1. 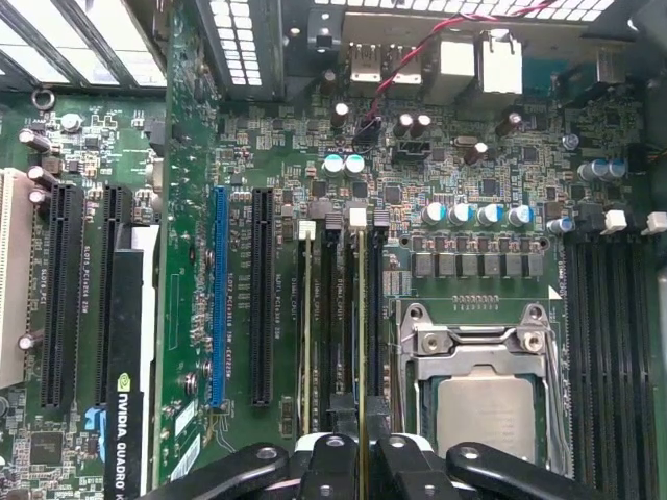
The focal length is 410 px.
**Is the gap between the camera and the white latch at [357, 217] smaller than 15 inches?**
Yep.

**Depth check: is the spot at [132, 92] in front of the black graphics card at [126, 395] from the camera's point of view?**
Nope.

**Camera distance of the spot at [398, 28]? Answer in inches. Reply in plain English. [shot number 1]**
About 6.5 inches.

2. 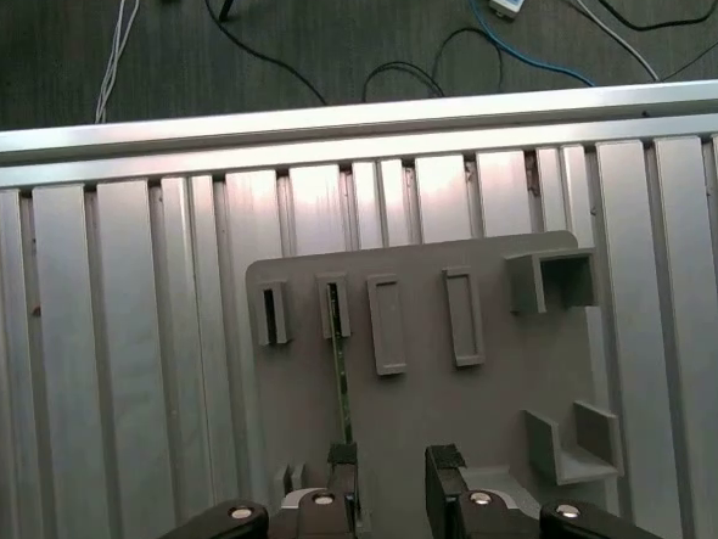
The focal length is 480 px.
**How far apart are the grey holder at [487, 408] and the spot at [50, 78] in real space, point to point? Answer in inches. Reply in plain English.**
approx 51.6 inches

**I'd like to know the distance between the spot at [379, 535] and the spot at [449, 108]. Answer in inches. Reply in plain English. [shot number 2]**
I'd say 10.6 inches.

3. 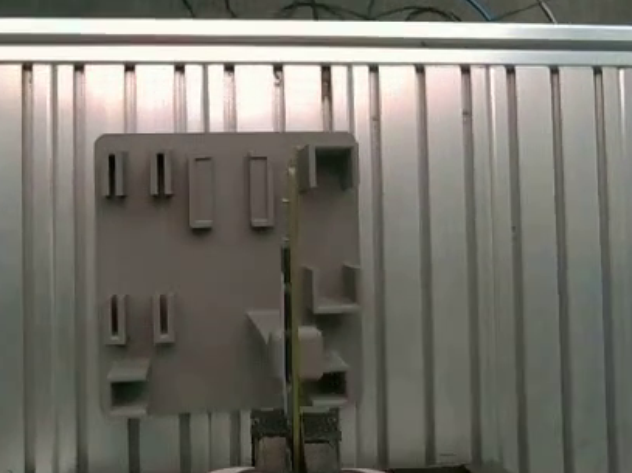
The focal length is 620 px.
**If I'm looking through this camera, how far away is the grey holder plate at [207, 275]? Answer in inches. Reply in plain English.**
It's roughly 18.8 inches from the lens.

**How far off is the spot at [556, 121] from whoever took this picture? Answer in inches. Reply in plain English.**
Its depth is about 21.5 inches.

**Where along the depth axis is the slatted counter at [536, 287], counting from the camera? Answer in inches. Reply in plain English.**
Estimated at 21.2 inches.

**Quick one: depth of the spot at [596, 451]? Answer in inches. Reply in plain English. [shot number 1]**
The spot at [596, 451] sits about 7.3 inches away.

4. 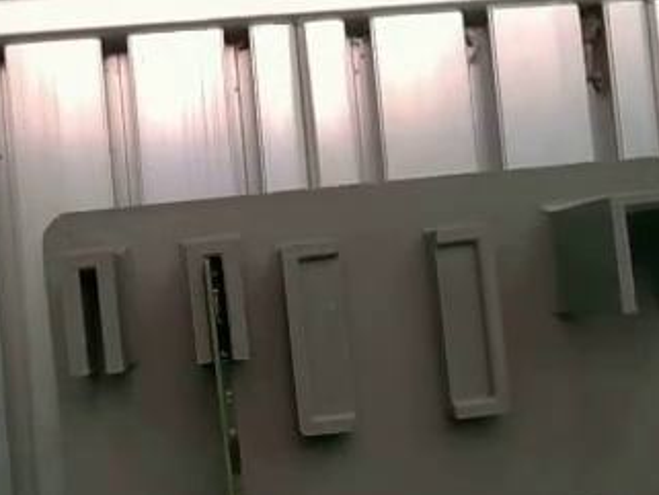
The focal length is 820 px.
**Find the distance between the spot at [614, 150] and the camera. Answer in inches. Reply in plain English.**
It's roughly 11.3 inches from the lens.

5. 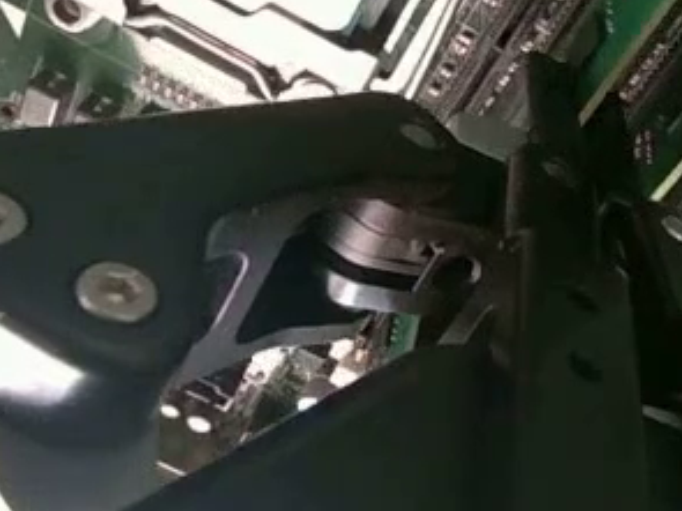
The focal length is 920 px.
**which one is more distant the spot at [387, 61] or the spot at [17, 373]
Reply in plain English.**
Looks like the spot at [387, 61].

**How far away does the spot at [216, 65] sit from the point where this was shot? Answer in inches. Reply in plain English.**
The spot at [216, 65] sits about 7.1 inches away.

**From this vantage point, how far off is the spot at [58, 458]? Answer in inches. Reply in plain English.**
Approximately 3.1 inches.

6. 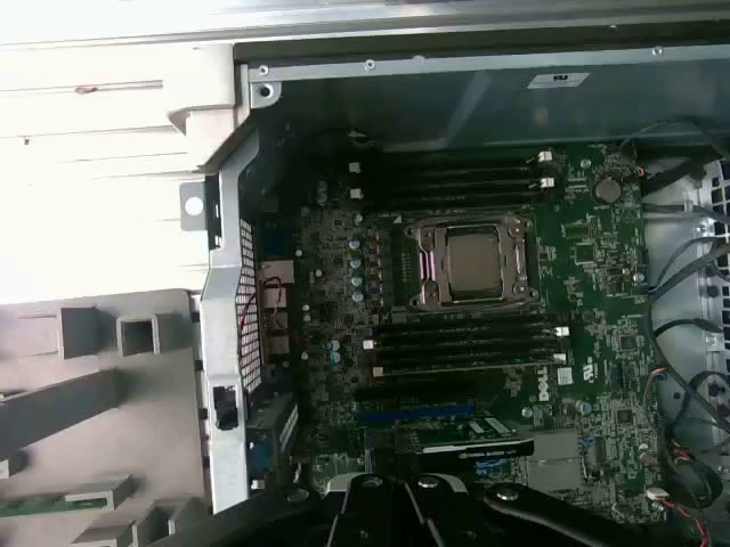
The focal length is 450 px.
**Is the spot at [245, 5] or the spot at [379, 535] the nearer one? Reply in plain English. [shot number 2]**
The spot at [379, 535] sits closer.

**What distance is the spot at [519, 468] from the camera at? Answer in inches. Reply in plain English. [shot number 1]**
Its depth is about 3.5 inches.

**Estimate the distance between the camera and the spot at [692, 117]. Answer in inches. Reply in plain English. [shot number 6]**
12.8 inches.

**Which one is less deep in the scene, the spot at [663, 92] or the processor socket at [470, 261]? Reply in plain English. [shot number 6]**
The spot at [663, 92], by the look of it.

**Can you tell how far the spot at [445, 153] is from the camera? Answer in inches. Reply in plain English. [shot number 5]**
4.7 inches from the camera.

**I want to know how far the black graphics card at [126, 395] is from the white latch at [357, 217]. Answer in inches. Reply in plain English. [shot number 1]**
approx 4.0 inches

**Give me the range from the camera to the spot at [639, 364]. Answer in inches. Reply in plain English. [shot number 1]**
It's roughly 7.5 inches from the lens.

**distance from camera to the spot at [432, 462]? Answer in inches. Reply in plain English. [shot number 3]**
About 20.5 inches from the camera.

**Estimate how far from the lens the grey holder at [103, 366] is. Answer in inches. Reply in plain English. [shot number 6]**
It's roughly 14.3 inches from the lens.

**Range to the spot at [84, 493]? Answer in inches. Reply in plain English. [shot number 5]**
It's about 3.0 inches away.

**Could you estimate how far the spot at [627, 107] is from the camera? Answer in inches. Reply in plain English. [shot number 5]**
Somewhere near 6.4 inches.

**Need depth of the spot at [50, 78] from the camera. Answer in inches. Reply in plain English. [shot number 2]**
Roughly 45.6 inches.

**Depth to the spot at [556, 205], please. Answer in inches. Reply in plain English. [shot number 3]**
Approximately 21.4 inches.

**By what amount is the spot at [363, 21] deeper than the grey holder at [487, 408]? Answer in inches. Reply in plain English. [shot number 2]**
The spot at [363, 21] is 35.2 inches farther back.

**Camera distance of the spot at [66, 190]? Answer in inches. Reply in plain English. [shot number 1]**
Estimated at 6.5 inches.

